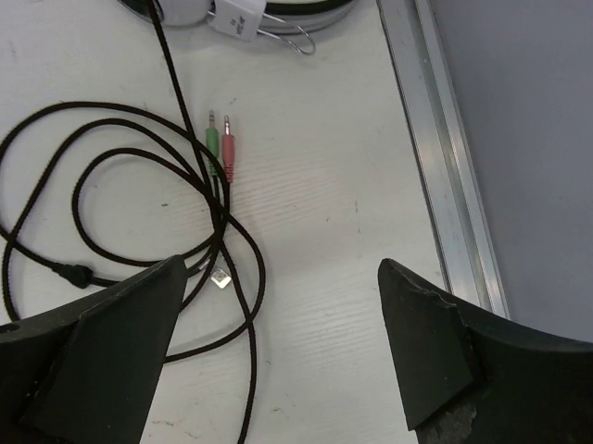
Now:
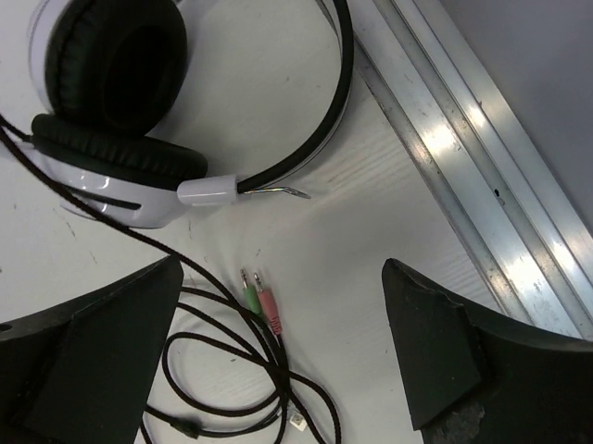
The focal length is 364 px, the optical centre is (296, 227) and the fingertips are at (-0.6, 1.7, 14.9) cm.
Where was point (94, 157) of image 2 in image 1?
out of view
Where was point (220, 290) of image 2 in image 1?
[182, 118]
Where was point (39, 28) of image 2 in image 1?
out of view
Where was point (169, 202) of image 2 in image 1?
out of view
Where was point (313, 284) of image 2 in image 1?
[279, 143]
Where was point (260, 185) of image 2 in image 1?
[285, 16]
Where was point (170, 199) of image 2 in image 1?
out of view
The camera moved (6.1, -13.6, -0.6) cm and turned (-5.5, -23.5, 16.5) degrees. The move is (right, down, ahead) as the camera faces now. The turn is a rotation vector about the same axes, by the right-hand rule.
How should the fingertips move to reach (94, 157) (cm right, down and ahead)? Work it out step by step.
Same point in image 1: out of view, so can't triangulate
Depth by eye ≈ 18.7 cm
Right of the camera = (x - centre x) * depth / focal length = (94 - 296) * 18.7 / 364 = -10.4 cm
Down from the camera = (y - centre y) * depth / focal length = (157 - 227) * 18.7 / 364 = -3.6 cm
Offset = (right, down, depth) - fingertips = (-10.4, -3.6, 18.7) - (-0.6, 1.7, 14.9) = (-9.8, -5.3, 3.8) cm
Would closing now pinch that exact spot? no
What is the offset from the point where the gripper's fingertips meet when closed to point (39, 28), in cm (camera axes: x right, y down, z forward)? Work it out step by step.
Same point in image 1: out of view, so can't triangulate
Depth by eye ≈ 17.7 cm
Right of the camera ≈ -12.7 cm
Down from the camera ≈ -9.8 cm
Offset = (right, down, depth) - fingertips = (-12.7, -9.8, 17.7) - (-0.6, 1.7, 14.9) = (-12.1, -11.5, 2.8) cm
Would closing now pinch that exact spot? no
